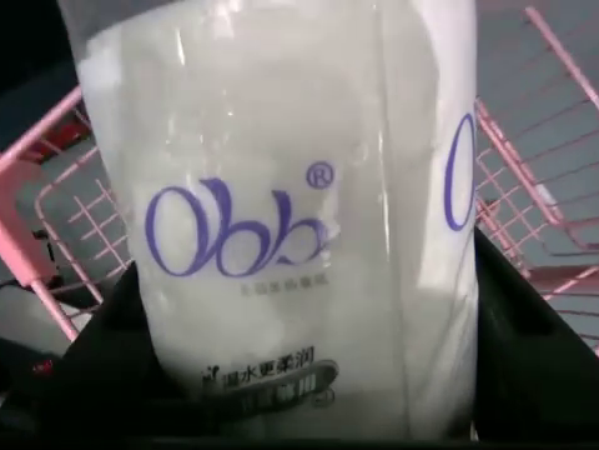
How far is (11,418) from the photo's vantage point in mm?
739

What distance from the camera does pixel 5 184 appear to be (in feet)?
0.902

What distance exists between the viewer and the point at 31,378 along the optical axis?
730 millimetres

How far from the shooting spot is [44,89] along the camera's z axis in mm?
856

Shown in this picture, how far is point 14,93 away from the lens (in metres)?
0.850

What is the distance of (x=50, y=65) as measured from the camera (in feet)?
2.786

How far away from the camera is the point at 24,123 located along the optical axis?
0.851 m

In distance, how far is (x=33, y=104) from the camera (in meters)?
0.857
